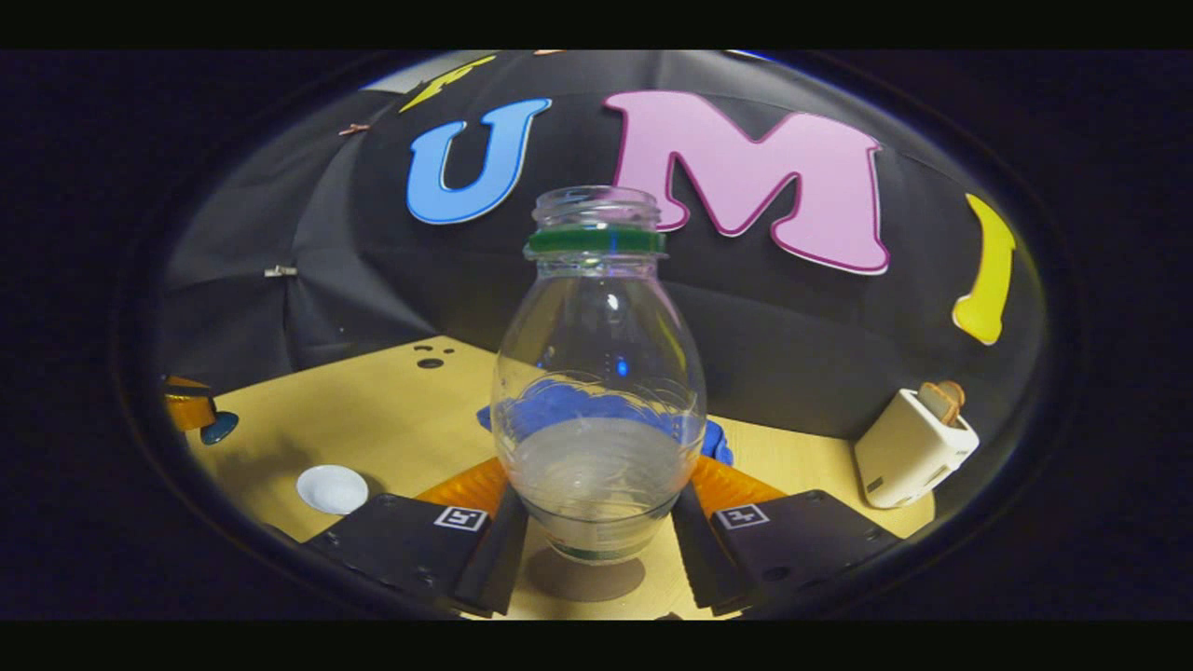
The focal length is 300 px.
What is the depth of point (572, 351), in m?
0.07
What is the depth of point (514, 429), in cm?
8.2
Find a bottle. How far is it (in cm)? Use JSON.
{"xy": [598, 376], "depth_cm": 7.5}
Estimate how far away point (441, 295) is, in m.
0.57
